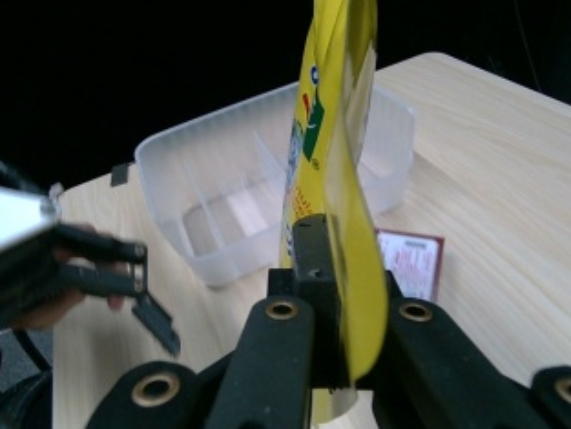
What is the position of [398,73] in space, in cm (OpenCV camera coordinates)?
(17.2, -21.3, 60.1)

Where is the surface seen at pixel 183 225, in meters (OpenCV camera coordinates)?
(-0.110, 0.012, 0.426)

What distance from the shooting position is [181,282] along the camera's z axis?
14.57 inches

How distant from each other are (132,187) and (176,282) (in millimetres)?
183

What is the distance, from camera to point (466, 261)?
0.332 metres

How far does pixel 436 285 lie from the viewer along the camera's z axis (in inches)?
11.63

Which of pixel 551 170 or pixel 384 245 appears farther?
pixel 551 170

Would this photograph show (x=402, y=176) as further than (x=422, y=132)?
No

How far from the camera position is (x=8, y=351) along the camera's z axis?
1117 mm

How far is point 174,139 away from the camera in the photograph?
15.67 inches

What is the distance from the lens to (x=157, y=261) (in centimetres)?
39.6

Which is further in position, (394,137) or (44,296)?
(394,137)

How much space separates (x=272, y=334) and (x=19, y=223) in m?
0.178

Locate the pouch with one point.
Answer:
(334, 134)

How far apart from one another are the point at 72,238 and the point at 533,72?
1.474 m

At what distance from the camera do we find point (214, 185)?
17.45 inches

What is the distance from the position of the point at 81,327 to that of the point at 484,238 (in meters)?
0.366

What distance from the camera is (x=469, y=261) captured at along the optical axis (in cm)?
33.2
